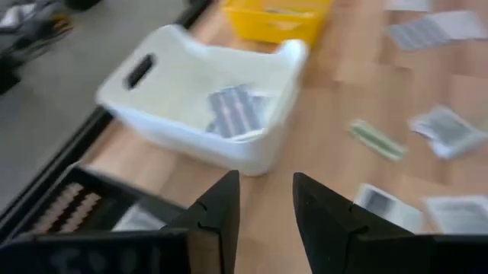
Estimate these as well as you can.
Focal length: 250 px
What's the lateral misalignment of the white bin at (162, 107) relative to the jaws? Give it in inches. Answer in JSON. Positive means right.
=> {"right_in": -4.9}
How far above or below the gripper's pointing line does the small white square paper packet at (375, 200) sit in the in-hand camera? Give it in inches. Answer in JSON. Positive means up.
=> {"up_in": -3.0}
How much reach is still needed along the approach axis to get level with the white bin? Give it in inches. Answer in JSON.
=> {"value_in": 9.2}
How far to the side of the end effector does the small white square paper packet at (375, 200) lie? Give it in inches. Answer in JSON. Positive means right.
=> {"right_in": 4.3}
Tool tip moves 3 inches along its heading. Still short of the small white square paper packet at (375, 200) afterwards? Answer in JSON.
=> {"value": true}
